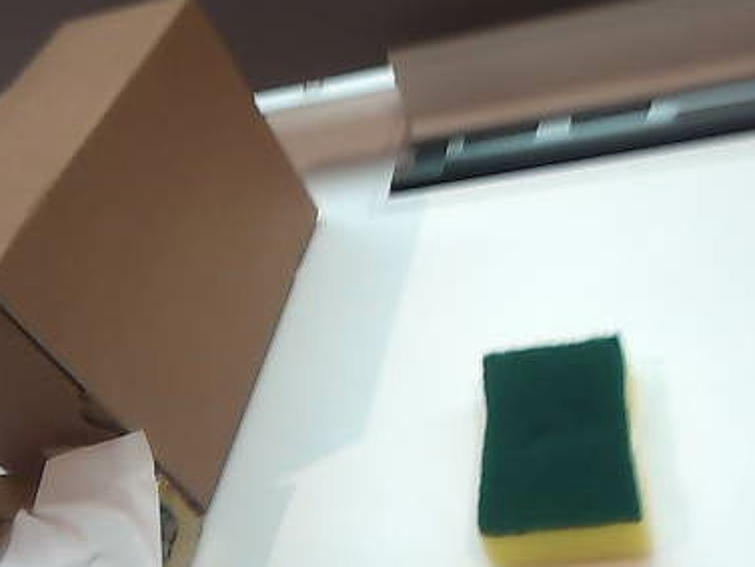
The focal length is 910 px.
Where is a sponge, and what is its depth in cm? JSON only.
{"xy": [557, 475], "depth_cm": 39.2}
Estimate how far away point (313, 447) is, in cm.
48.2
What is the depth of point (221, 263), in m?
0.51
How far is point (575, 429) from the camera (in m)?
0.41
